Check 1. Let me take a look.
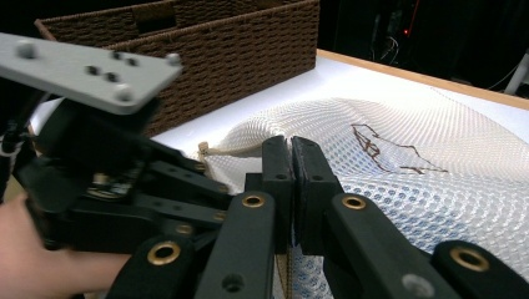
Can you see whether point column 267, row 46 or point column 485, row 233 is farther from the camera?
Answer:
point column 267, row 46
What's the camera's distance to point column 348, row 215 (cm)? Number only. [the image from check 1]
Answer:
6.5
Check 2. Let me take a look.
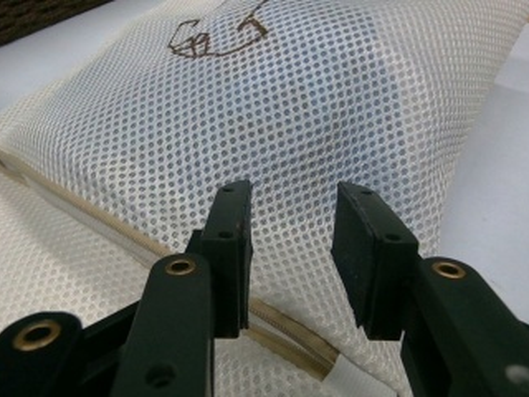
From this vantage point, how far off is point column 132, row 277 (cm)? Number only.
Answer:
16.1
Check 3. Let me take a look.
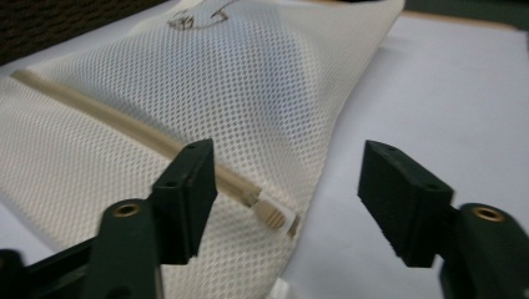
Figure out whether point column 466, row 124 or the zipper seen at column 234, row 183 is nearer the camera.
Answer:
zipper seen at column 234, row 183
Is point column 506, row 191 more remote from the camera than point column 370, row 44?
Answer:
no
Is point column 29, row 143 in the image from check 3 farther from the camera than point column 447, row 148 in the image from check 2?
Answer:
yes
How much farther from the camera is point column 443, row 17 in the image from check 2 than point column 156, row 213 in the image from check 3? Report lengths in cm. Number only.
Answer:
9.9
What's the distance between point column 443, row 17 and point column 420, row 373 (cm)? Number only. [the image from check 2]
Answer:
16.5
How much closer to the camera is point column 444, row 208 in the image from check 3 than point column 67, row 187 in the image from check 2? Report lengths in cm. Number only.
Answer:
9.0
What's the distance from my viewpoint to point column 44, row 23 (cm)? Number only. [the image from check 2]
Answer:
35.3
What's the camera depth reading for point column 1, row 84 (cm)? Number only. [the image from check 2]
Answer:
28.9
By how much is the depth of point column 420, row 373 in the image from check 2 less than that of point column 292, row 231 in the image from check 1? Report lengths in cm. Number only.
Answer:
2.2
